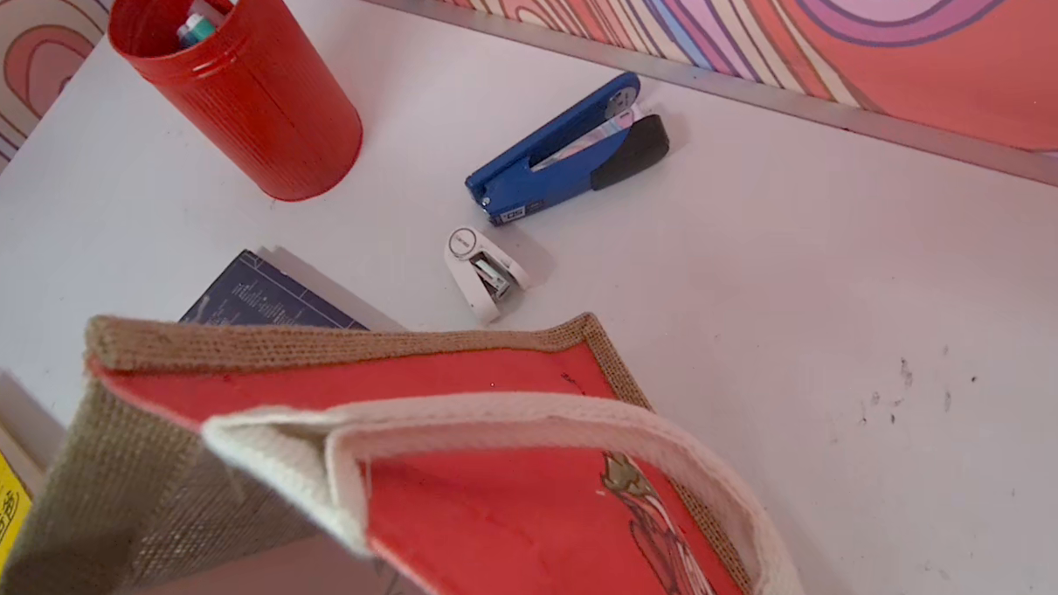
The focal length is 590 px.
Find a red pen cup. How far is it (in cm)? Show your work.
Position in the image: (251, 86)
Opposite edges: (183, 113), (301, 30)
Apparent size = sqrt((301 - 183)^2 + (113 - 30)^2) = 144 px
True size: about 9.9 cm
Distance = focal length * true size / apparent size = 590 * 9.9 / 144 = 40.6 cm
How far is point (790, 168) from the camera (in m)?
0.438
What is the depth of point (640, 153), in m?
0.447
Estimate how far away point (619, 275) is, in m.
0.434
